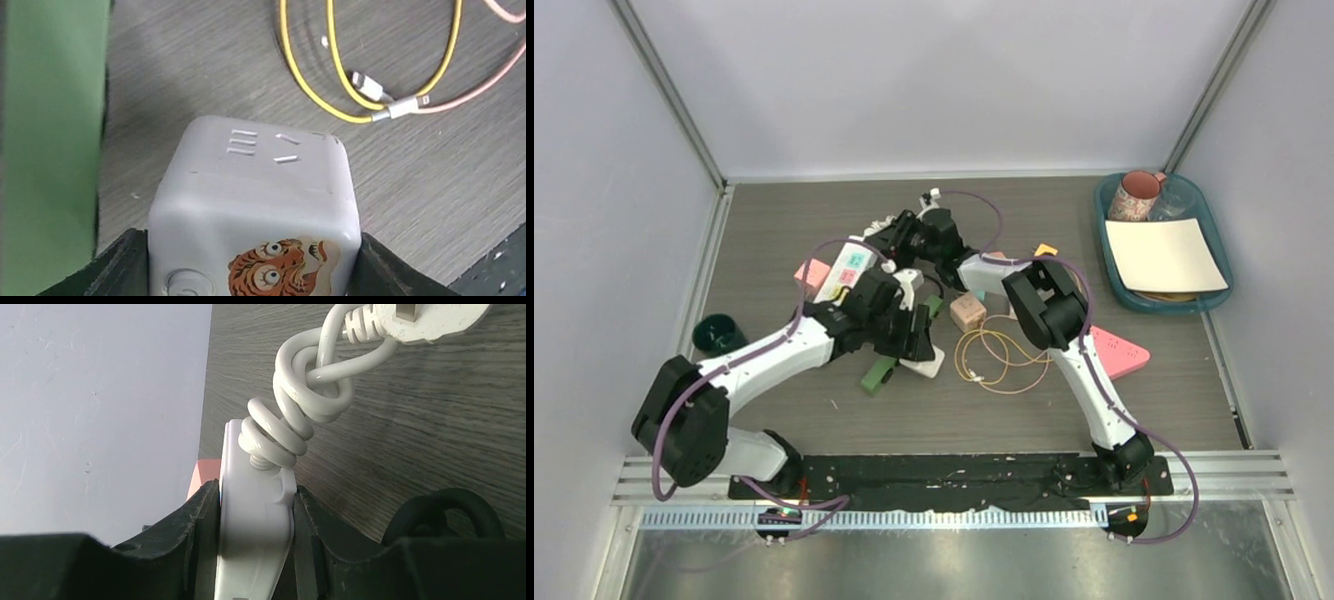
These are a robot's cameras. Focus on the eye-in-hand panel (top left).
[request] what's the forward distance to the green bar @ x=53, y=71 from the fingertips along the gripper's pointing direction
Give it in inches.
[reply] 1.3
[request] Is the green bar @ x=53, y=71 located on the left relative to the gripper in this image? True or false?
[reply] true
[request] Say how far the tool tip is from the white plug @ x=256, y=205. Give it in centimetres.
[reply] 3.0
